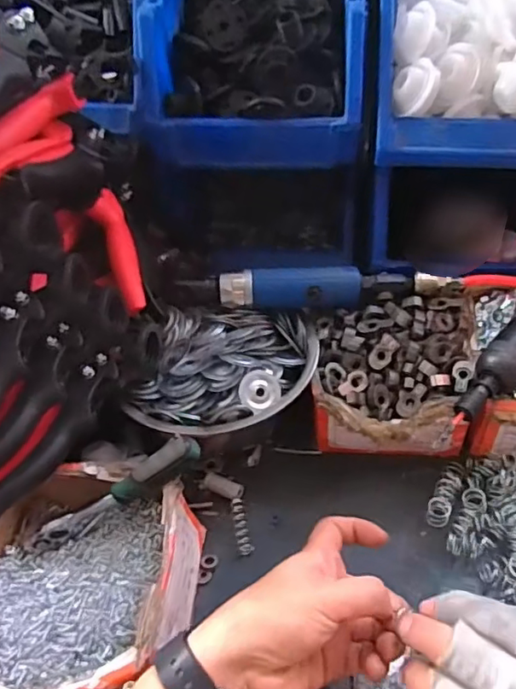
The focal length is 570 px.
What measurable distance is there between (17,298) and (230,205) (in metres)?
0.389

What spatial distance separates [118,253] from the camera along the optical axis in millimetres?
521

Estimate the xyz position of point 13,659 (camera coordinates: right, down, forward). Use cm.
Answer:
(-15.7, 20.3, 36.2)

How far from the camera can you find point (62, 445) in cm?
42.5

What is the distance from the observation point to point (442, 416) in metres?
0.443

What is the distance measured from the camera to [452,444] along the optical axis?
1.557 ft

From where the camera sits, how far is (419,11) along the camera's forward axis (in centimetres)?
51.2

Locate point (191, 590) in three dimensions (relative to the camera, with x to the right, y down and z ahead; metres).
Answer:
(-0.048, 0.179, 0.402)

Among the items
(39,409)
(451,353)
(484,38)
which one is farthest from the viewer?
(484,38)

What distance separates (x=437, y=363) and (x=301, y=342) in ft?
0.394

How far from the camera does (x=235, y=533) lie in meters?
0.454

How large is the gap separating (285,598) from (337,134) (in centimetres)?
40.8

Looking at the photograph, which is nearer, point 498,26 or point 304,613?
point 304,613

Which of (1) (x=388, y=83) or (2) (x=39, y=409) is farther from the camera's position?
(1) (x=388, y=83)

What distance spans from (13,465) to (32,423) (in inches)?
1.25

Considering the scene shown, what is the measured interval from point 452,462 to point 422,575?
105 millimetres

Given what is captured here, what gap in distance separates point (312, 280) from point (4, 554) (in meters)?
0.330

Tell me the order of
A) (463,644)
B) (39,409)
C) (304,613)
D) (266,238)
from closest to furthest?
(463,644), (304,613), (39,409), (266,238)

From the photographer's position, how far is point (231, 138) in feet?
1.843

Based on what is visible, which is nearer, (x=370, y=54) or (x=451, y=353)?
(x=451, y=353)

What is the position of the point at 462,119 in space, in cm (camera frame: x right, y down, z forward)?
(18.7, -20.2, 52.2)

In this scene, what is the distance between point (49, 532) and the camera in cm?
42.6

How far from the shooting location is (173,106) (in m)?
0.558
